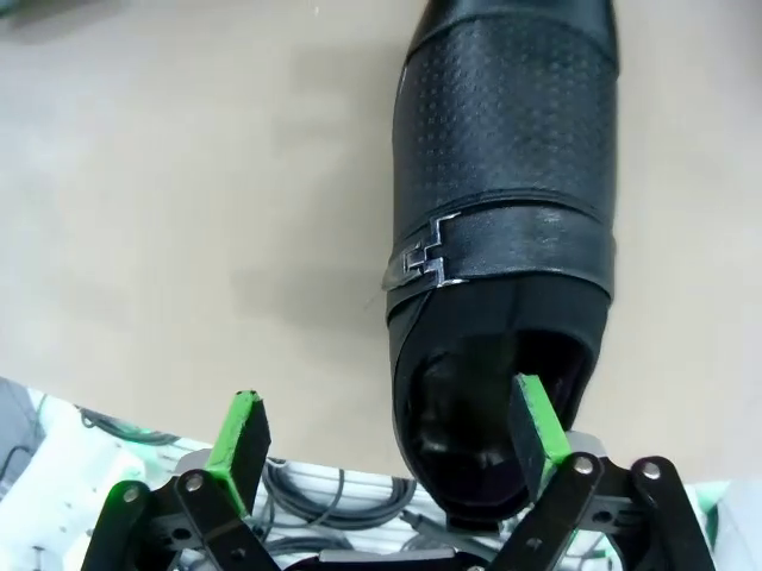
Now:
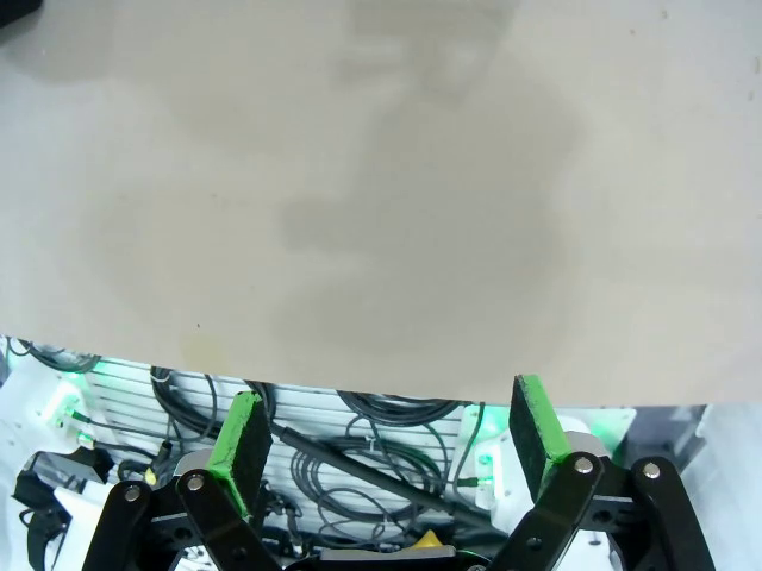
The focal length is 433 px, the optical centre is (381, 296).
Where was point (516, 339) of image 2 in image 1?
[745, 425]
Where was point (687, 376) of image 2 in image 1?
out of view
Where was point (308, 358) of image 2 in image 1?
hidden
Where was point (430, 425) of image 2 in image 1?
hidden
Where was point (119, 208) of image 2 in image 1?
hidden
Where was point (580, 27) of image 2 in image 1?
out of view
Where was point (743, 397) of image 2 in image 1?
out of view
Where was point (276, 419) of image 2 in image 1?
[406, 504]
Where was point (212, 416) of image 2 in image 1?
[334, 504]
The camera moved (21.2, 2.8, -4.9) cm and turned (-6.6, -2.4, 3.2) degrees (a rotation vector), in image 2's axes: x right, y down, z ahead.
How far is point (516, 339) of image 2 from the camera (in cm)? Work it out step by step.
Same point in image 1: (745, 425)
Lens distortion: too large to triangulate
Depth ≈ 29.3 cm
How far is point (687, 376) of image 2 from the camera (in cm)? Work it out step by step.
Same point in image 1: out of view, so can't triangulate
Depth ≈ 29.7 cm
